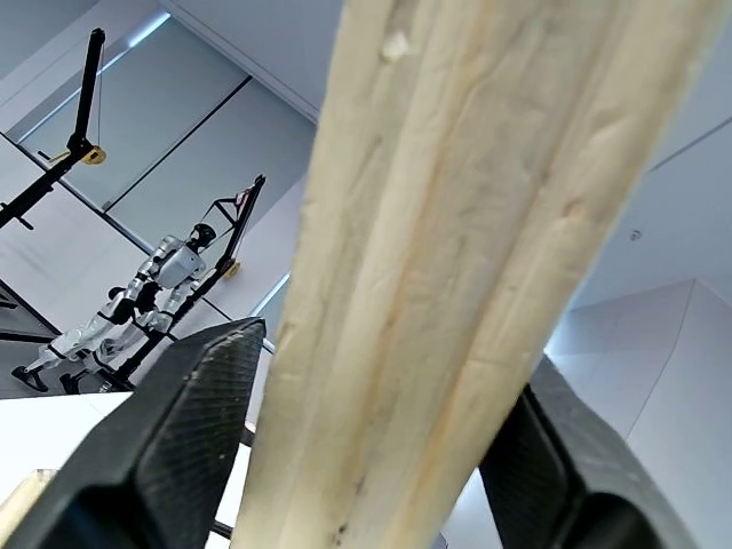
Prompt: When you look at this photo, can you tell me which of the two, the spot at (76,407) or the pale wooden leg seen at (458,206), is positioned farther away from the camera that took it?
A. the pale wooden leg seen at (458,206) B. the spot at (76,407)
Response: B. the spot at (76,407)

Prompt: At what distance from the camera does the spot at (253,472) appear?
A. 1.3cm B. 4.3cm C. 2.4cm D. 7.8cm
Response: D. 7.8cm

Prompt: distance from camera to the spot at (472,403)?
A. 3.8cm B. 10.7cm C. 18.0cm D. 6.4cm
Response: D. 6.4cm

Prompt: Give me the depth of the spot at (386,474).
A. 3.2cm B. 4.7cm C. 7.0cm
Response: C. 7.0cm

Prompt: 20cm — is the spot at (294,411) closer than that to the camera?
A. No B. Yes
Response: B. Yes

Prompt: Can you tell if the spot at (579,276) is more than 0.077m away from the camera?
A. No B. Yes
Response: A. No

